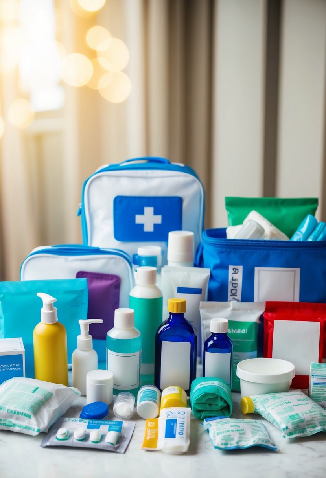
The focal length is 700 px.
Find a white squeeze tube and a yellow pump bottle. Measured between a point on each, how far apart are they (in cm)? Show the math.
White squeeze tube: pixel (188, 291), depth ≈ 120.3 cm
Yellow pump bottle: pixel (50, 345), depth ≈ 109.8 cm
Difference in the image plane ≈ 23.4 cm
Depth difference = 120.3 - 109.8 = 10.5 cm
Total distance = √(difference in the image plane² + depth difference²) = √(23.4² + 10.5²) = 25.6 cm
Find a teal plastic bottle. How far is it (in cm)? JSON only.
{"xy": [147, 316], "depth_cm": 114.9}
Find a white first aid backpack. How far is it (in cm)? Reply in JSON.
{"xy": [140, 204], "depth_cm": 133.7}
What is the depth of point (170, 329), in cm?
109.4
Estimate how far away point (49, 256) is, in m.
1.246
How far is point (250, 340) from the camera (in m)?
1.155
